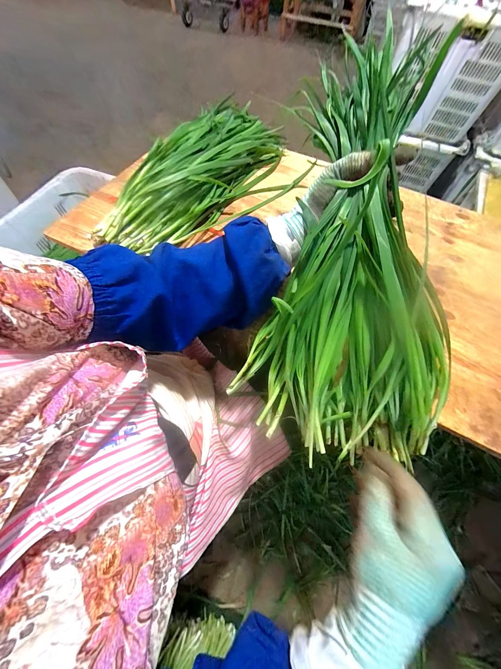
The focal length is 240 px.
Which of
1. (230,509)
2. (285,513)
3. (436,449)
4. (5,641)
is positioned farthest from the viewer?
(436,449)

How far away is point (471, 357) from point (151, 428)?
0.424 m

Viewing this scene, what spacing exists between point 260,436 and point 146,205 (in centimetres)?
43.2

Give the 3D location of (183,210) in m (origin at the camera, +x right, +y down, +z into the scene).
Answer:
(-0.111, -0.204, 0.404)

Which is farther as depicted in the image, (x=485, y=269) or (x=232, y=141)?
(x=232, y=141)

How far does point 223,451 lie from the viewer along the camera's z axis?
0.391 metres

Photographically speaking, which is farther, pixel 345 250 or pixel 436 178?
pixel 436 178

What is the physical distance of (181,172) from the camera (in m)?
0.409

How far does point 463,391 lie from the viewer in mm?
319

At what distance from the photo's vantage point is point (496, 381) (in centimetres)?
32.8

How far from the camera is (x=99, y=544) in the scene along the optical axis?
0.563 feet

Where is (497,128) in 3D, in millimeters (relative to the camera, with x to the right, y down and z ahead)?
(1063, -884, 1051)

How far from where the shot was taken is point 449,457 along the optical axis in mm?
853

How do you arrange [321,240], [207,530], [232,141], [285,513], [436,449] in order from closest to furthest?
[321,240], [207,530], [232,141], [285,513], [436,449]

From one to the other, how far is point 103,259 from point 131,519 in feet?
0.761

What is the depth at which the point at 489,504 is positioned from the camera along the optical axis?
824 millimetres

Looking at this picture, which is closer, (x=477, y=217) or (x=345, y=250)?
(x=345, y=250)

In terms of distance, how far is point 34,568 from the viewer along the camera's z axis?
14.2cm

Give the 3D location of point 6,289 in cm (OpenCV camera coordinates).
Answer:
(-16.9, -3.1, 17.0)

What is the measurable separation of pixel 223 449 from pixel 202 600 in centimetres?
59.3

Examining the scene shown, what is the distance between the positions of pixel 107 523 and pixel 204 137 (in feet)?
1.963

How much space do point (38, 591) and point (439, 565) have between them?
0.852 feet

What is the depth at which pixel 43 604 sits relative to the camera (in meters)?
0.137
